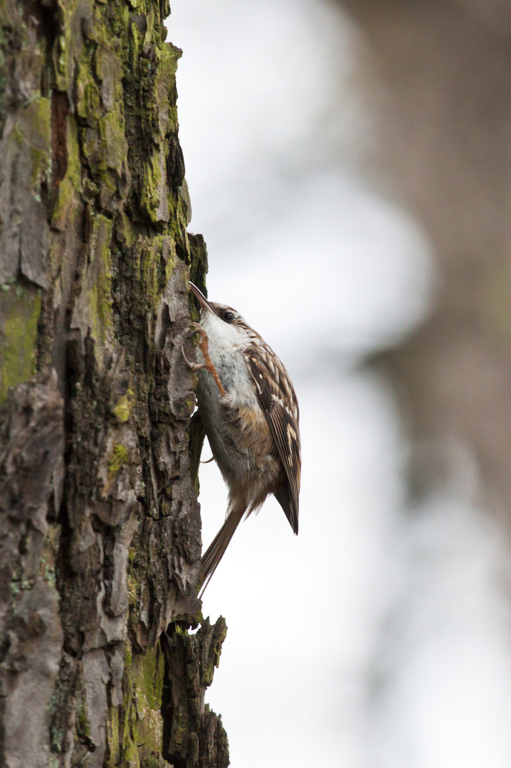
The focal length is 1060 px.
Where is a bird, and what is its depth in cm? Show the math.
Location: (246, 420)
Edge pixels: (202, 593), (230, 307)
Apparent size = √((230 − 202)² + (593 − 307)²) = 287 px
Physical size ≈ 10.7 cm
Depth = focal length × physical size ÷ apparent size = 1060 × 10.7 ÷ 287 = 39.5 cm
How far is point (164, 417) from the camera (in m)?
0.28
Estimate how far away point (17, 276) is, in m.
0.25
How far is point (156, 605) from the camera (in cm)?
27.9
